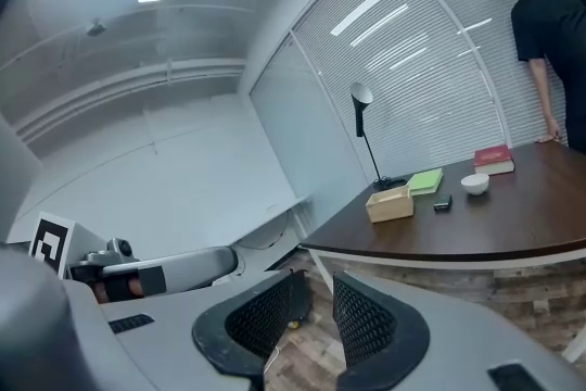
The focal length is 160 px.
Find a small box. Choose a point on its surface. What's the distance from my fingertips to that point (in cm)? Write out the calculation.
Where the fingertips would meet: pixel (301, 267), depth ≈ 10.7 cm
Small box: pixel (394, 203), depth ≈ 53.8 cm
Ahead = object depth - fingertip depth = 53.8 - 10.7 = 43.1 cm
Right of the fingertips ≈ 29.9 cm
Down from the fingertips ≈ -0.9 cm
Distance = √(ahead² + right² + down²) = √(43.1² + 29.9² + (-0.9)²) = 52.5 cm
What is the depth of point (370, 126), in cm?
116.2
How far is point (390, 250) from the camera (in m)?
0.42
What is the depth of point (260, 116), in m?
2.03
